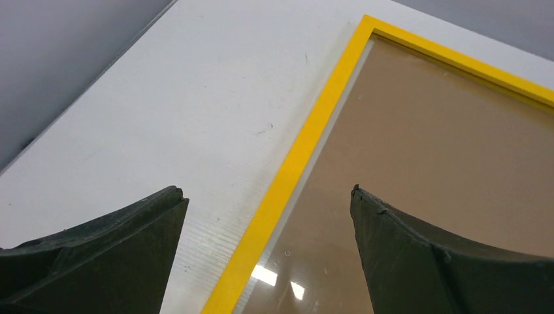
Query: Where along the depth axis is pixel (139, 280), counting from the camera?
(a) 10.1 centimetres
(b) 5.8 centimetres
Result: a
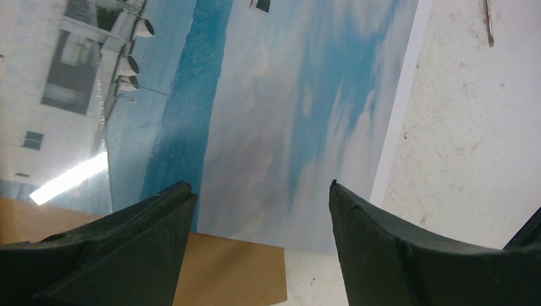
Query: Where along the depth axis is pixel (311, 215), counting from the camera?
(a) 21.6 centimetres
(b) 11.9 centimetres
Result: a
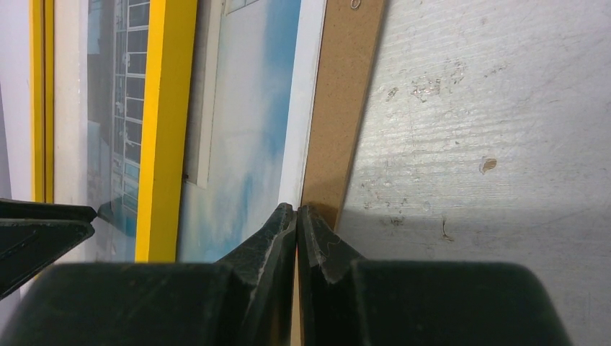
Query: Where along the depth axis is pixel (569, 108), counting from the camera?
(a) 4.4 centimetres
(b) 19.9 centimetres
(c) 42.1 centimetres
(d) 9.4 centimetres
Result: d
